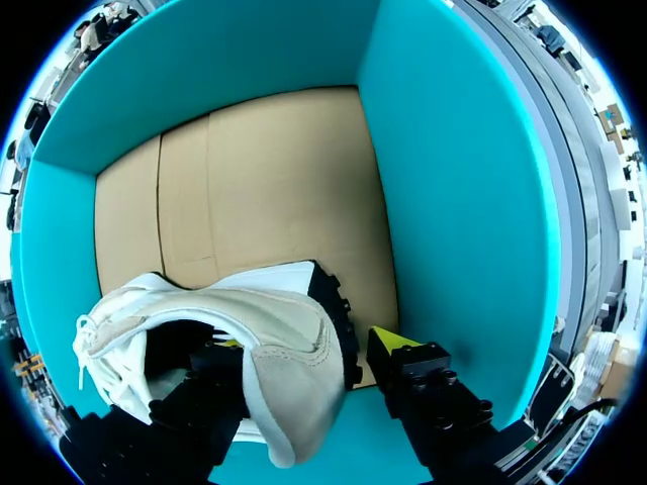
distance from the cardboard floor located at (253, 182) to the surface at (438, 208)? Give it in millimeters.
I get 137 millimeters.
Distance from the surface at (184, 100) to the surface at (434, 195)? Give it in millimeters.
The distance is about 212 millimeters.
How distant is the surface at (476, 346) from the surface at (267, 276)? Give it in millimeters.
Best guess: 131 millimeters.
Compute the depth of the surface at (417, 309) in camera coordinates. Give it in millimeters.
Maybe 132 millimeters.
How far is the surface at (336, 142) located from the surface at (417, 309)? Give it in millimeters.
About 144 millimeters apart.
